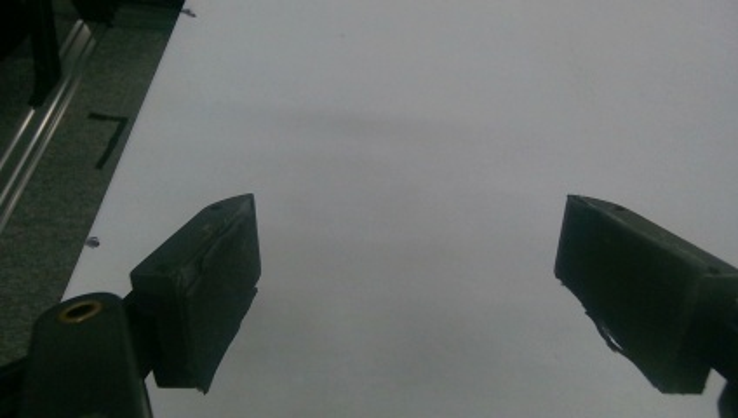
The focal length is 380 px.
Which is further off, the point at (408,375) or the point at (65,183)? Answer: the point at (65,183)
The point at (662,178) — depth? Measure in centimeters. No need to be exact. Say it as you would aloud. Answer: seventeen centimetres
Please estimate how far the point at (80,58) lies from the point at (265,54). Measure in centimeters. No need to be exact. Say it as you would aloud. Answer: one hundred seventeen centimetres
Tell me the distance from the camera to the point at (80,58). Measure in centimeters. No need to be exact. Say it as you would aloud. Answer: one hundred two centimetres
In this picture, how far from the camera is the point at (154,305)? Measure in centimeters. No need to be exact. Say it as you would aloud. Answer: seven centimetres
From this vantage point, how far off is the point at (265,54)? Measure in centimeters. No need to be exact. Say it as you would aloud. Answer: eighteen centimetres
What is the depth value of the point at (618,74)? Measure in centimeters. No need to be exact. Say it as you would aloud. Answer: twenty centimetres
